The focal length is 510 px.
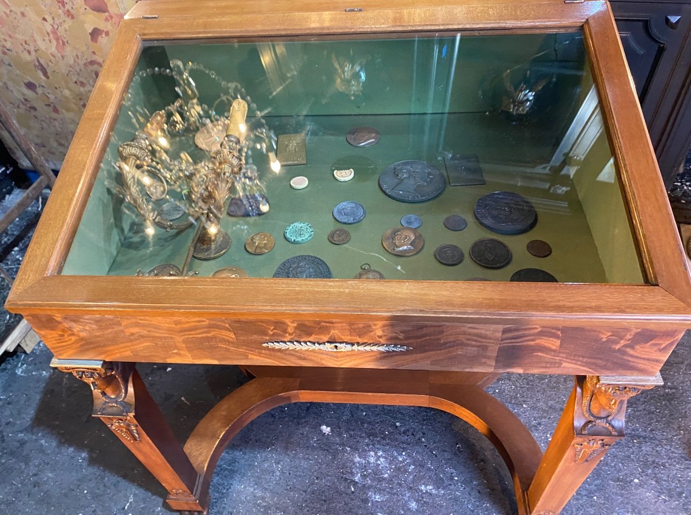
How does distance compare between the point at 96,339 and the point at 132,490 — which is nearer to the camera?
the point at 96,339

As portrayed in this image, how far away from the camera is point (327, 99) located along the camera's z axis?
4.74 feet

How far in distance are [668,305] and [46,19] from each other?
2.09 m

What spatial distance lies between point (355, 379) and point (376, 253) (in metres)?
0.68

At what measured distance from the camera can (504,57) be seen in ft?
4.39

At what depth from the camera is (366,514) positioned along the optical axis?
153cm

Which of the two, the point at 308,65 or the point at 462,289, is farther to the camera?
the point at 308,65

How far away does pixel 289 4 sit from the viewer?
4.51ft

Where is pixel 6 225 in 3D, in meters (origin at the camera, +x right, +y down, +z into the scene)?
(-1.28, -0.12, 1.93)

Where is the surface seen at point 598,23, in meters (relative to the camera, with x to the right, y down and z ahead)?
(0.60, -0.55, 1.21)

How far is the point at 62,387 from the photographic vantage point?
6.14 ft

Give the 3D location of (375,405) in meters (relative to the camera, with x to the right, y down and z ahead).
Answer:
(0.11, 0.52, 1.79)

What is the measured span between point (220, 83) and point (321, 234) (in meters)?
0.59

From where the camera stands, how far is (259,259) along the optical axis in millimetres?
1089

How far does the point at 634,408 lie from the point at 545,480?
0.64 metres

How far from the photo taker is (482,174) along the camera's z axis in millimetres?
1244

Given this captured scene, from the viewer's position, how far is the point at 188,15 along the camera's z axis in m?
1.38

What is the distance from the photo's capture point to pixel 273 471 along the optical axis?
164cm

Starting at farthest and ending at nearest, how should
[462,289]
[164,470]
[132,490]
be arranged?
[132,490] → [164,470] → [462,289]

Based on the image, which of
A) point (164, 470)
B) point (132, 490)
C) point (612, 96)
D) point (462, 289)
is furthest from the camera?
point (132, 490)

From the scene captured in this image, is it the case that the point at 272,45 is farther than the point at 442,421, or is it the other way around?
the point at 442,421

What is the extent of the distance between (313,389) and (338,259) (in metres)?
0.70

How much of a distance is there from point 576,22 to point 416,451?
4.30 ft
